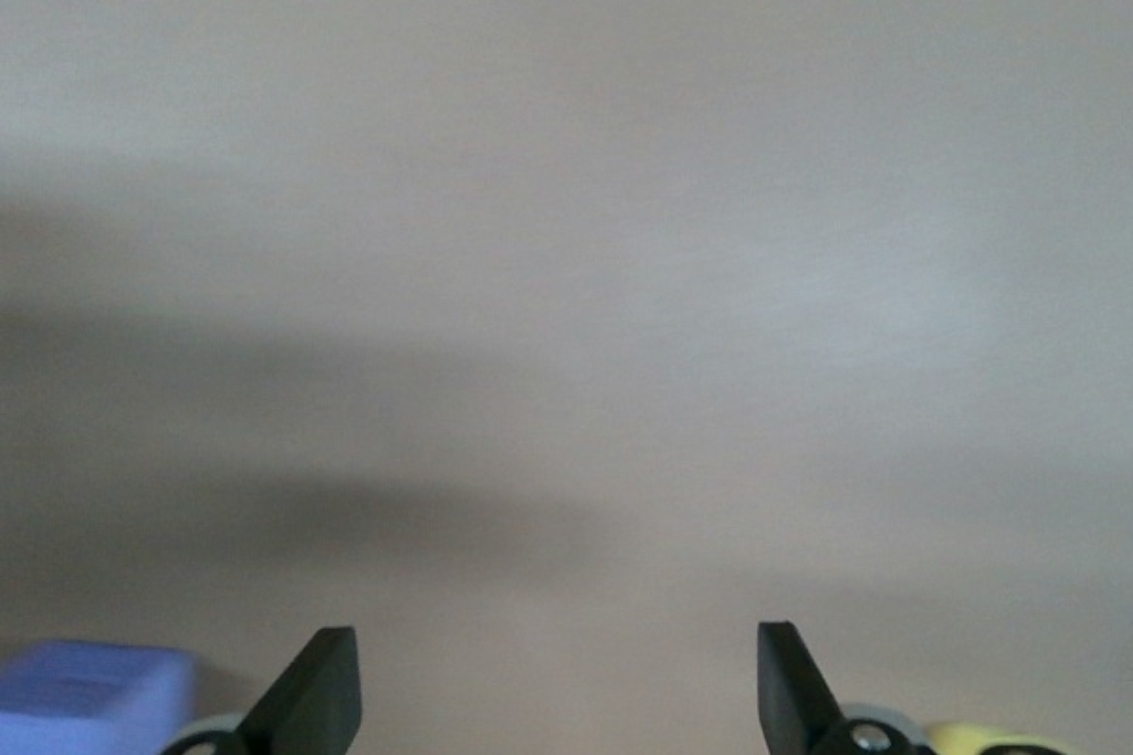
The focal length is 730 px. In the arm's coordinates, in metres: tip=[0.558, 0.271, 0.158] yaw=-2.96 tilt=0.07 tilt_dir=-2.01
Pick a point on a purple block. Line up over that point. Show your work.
Purple block: pixel (95, 706)
Spot straight below the gripper: (566, 483)
Error right in the picture ≈ -0.177 m
Error up in the picture ≈ -0.070 m
Picture right, in the arm's axes = (cos(yaw), sin(yaw)) = (cos(-2.96), sin(-2.96)) = (-0.984, -0.181)
Picture up, in the arm's axes = (-sin(yaw), cos(yaw)) = (0.181, -0.984)
Move = error right * picture right + error up * picture up = -0.177 * (-0.984, -0.181) + (-0.070) * (0.181, -0.984) = (0.161, 0.101) m
Target = tip + move = (0.558, 0.271) + (0.161, 0.101) = (0.719, 0.372) m
Distance to move = sqrt(0.161^2 + 0.101^2) = 0.190 m
Lined up before moving (within 0.02 m)? 0.190 >= 0.02, so no
